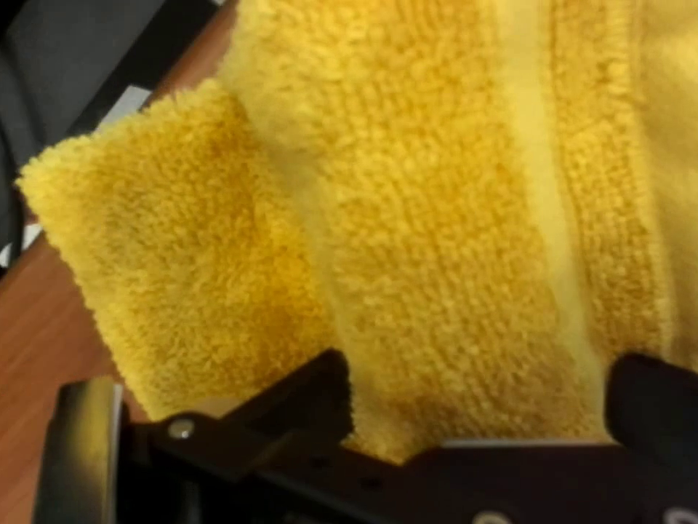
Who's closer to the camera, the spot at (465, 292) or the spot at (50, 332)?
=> The spot at (465, 292).
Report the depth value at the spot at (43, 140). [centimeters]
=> 20.0cm.
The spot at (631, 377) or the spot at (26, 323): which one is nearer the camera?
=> The spot at (631, 377).
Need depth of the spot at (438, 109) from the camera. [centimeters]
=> 10.7cm.
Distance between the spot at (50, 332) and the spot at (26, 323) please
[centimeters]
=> 0.8cm.
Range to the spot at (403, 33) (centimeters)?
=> 10.2cm.
